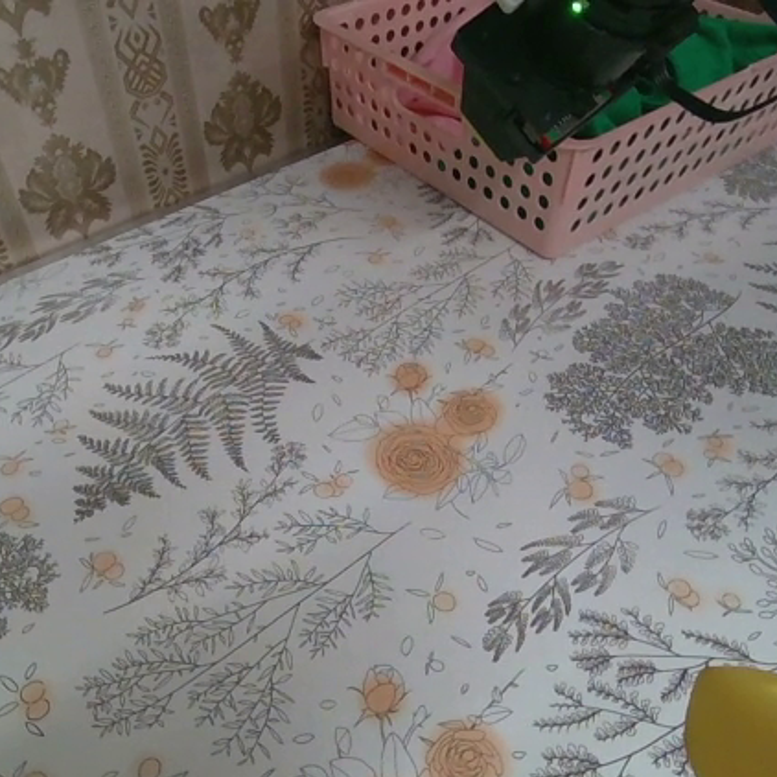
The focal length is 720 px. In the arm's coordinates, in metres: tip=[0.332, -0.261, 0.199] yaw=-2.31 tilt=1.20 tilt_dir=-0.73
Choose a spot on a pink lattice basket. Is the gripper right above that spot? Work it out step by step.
Pink lattice basket: at (604, 175)
Spot straight below the gripper: below the picture
Offset right in the picture ≈ 0.164 m
Offset up in the picture ≈ 0.356 m
Picture right, in the arm's axes = (cos(yaw), sin(yaw)) = (cos(-2.31), sin(-2.31)) = (-0.674, -0.739)
Picture up, in the arm's axes = (-sin(yaw), cos(yaw)) = (0.739, -0.674)
Move = offset right · picture right + offset up · picture up = 0.164 · (-0.674, -0.739) + 0.356 · (0.739, -0.674) = (0.153, -0.361) m
Target = tip + move = (0.332, -0.261) + (0.153, -0.361) = (0.485, -0.622) m
Length of the move = √(0.153² + (-0.361)²) = 0.392 m
Lined up (within 0.02 m)? 0.392 ≥ 0.02, so no
